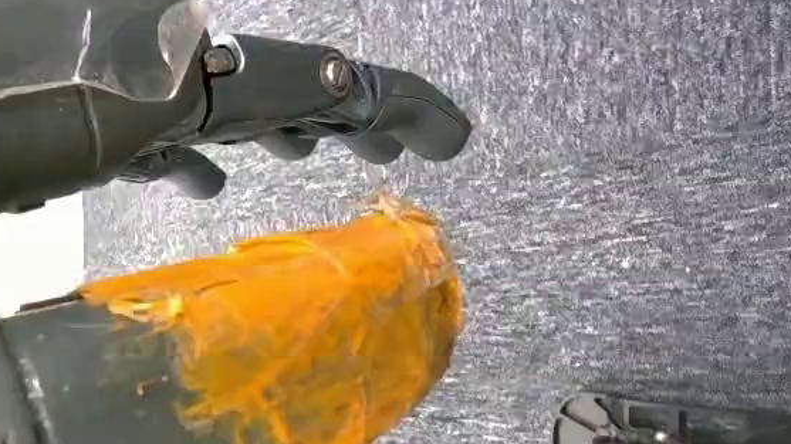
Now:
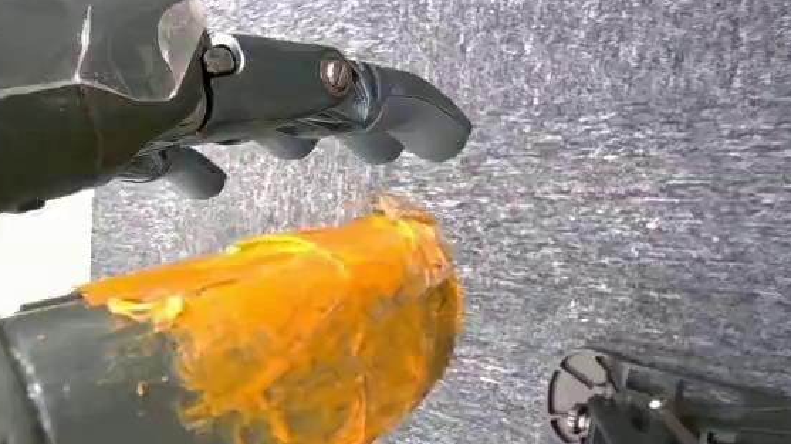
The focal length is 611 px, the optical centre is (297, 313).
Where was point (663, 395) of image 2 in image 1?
[667, 427]
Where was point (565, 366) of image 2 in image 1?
[566, 412]
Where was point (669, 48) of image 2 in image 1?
[610, 103]
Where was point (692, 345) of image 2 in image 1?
[686, 375]
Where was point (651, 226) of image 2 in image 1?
[624, 265]
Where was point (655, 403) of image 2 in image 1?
[660, 435]
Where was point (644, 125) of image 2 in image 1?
[601, 173]
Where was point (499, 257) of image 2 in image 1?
[485, 313]
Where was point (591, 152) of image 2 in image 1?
[557, 203]
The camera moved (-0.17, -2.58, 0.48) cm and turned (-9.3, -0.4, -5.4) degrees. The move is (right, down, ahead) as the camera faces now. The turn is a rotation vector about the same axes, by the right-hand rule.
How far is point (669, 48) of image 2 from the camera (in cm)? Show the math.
In image 1: (610, 103)
Lens distortion: small
With the camera's turn undone = (610, 103) rotated by (9.3, 0.4, 5.4) degrees = (662, 18)
Shift in y = 18 − 48 = -30 px
Pixels from centre = 18 − 313 = -295 px
Depth = (focal length × move down − pixels from centre × move ahead) / shift = (611 × (-2.58) − (-295) × 0.48) / (-30) = (-1576.38 − (-141.6)) / (-30) = -1434.78 / (-30) = 47.8 cm
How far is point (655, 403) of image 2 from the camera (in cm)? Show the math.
In image 1: (660, 435)
Lens distortion: small
With the camera's turn undone = (660, 435) rotated by (9.3, 0.4, 5.4) degrees = (649, 368)
Shift in y = 368 − 403 = -35 px
Pixels from centre = 368 − 313 = 55 px
Depth = (focal length × move down − pixels from centre × move ahead) / shift = (611 × (-2.58) − 55 × 0.48) / (-35) = (-1576.38 − 26.4) / (-35) = -1602.78 / (-35) = 45.8 cm
